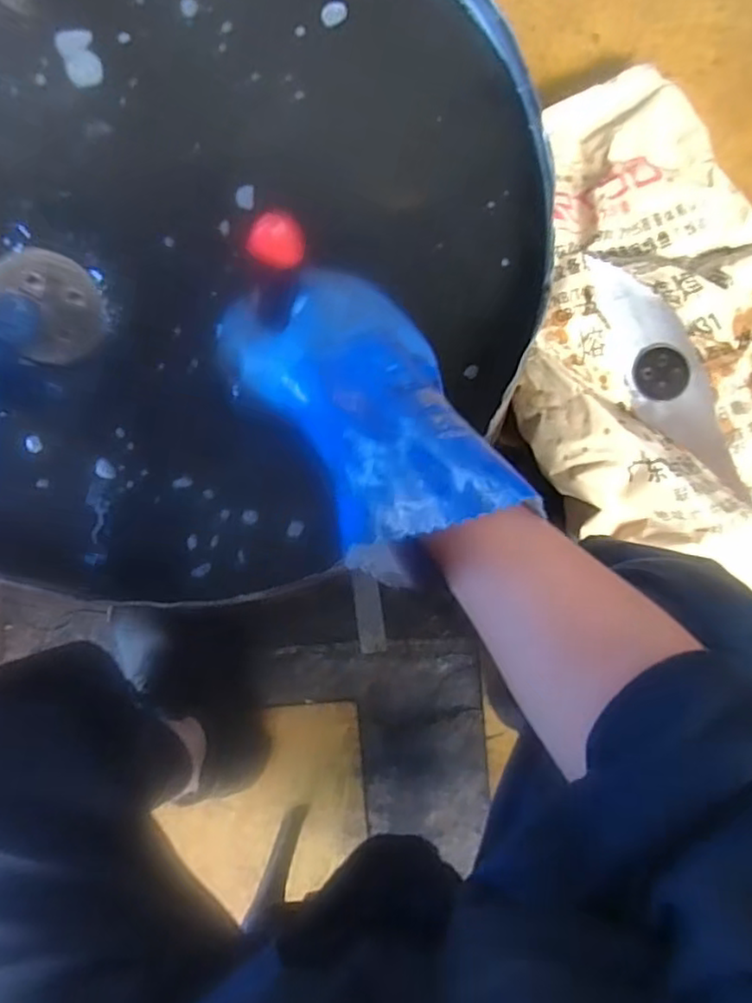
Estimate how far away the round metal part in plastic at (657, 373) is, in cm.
83.9
